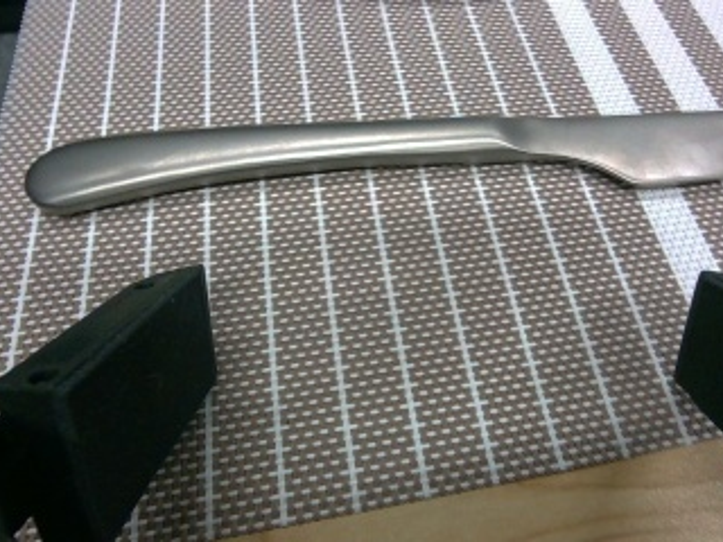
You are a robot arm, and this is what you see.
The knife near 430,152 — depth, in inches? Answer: About 4.5 in.
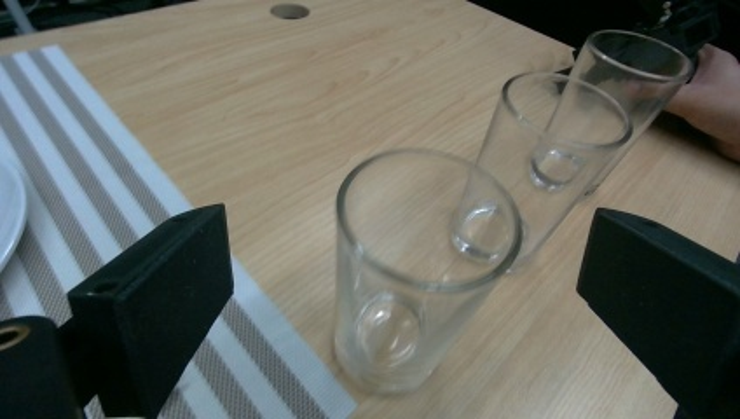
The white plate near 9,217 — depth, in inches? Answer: About 8.7 in.
